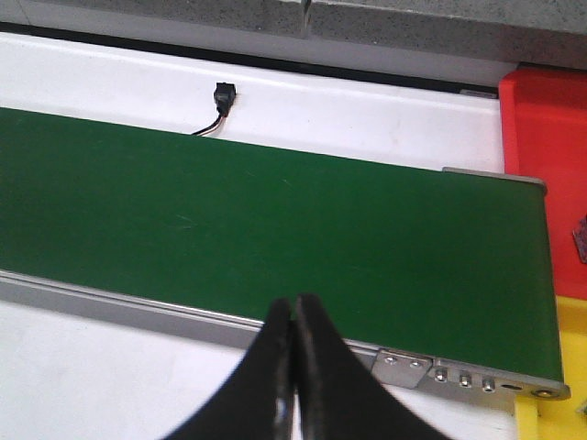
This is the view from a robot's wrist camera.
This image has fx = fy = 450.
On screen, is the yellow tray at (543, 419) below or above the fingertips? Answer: In the frame, the yellow tray at (543, 419) is below the fingertips.
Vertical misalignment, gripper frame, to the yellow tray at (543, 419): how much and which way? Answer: The vertical component of the yellow tray at (543, 419)'s offset from the gripper axis, in the wrist image, is 7.0 inches down.
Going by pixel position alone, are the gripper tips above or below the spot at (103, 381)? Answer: The gripper tips appear above the spot at (103, 381) in the image.
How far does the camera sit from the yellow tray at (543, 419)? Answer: The depth of the yellow tray at (543, 419) is 12.5 inches.
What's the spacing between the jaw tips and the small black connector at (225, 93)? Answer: Right now, the small black connector at (225, 93) is 16.4 inches from the gripper tips.
